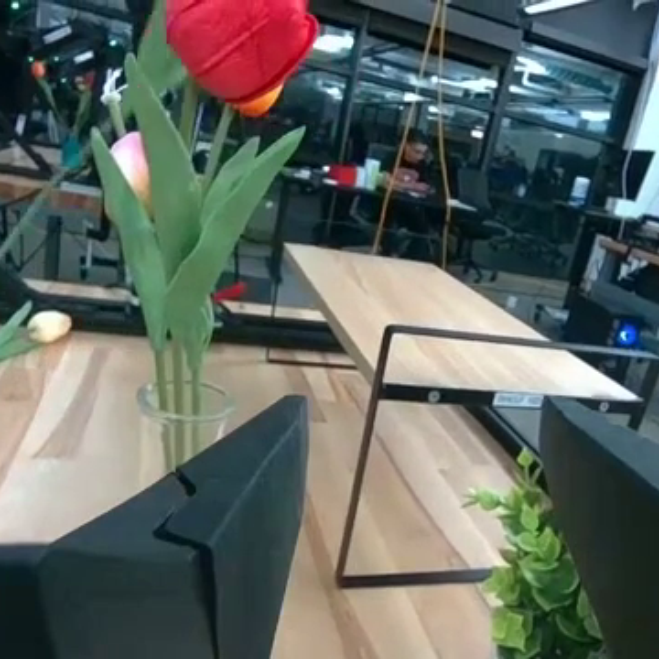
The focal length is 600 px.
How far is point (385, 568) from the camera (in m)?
0.421
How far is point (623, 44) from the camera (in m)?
5.035
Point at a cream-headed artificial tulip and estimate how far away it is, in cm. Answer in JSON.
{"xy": [50, 323], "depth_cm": 64.7}
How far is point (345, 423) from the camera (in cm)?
61.4
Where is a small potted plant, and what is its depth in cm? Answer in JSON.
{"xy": [542, 614], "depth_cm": 26.2}
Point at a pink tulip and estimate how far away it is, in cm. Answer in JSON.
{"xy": [127, 152], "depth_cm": 27.2}
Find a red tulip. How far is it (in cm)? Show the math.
Location: (242, 39)
Edges: (174, 53), (308, 53)
Apparent size = 308 - 174 = 134 px
Real size ≈ 4.6 cm
Depth = focal length · real size / apparent size = 600 · 4.6 / 134 = 20.6 cm
